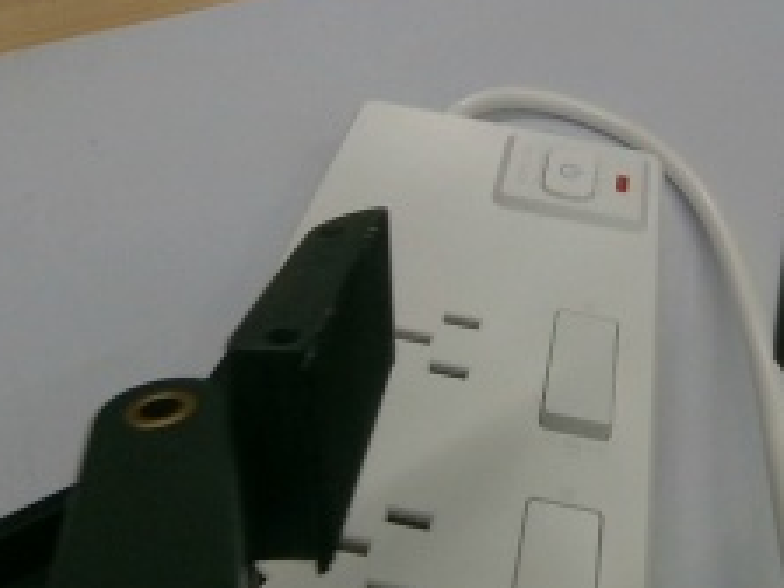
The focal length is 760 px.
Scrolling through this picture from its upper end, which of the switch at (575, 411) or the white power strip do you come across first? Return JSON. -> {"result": "the switch"}
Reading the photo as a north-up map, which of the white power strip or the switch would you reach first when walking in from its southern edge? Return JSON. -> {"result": "the white power strip"}
